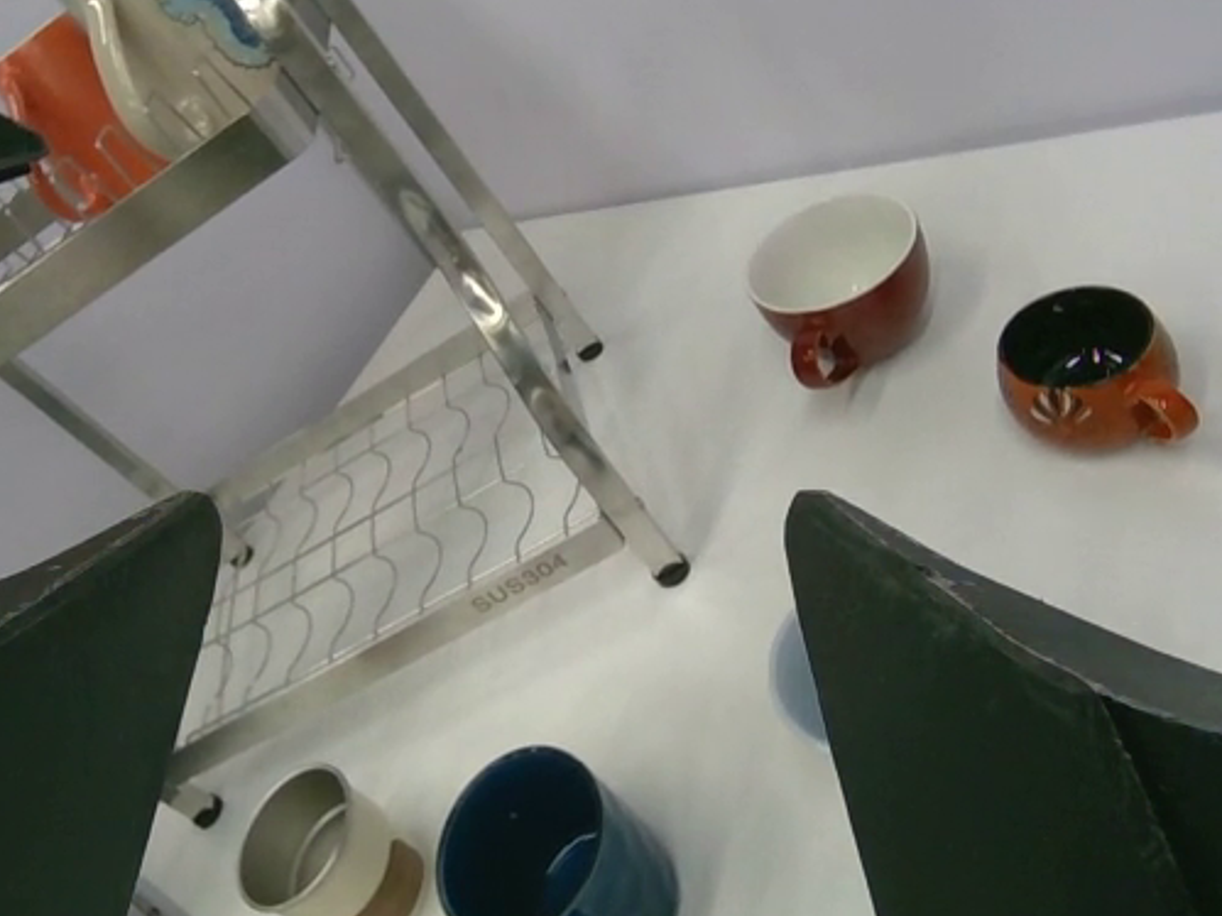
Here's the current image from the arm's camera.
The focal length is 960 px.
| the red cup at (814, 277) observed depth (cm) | 65 |
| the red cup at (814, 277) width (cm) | 10 |
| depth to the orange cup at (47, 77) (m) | 0.53 |
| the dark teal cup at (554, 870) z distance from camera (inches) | 19 |
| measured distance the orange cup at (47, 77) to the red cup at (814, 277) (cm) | 49 |
